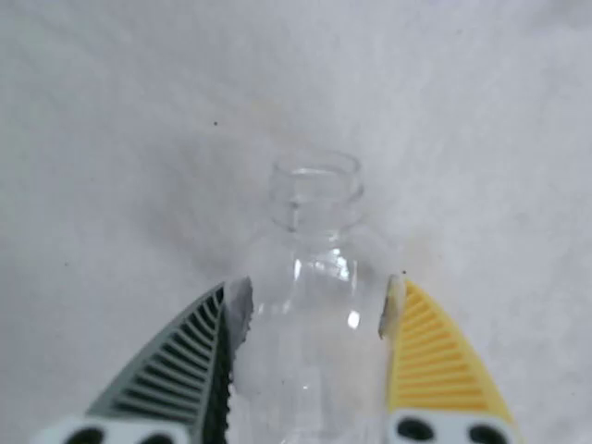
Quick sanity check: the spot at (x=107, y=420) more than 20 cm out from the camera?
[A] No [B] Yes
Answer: A
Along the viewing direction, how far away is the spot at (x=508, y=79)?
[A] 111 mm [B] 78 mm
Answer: A
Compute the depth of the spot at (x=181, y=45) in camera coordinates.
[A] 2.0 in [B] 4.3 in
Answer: B
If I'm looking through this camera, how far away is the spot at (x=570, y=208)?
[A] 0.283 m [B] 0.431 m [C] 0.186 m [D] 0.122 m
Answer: D
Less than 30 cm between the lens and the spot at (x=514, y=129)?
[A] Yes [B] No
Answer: A
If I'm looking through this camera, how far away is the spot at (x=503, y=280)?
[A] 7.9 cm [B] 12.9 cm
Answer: B
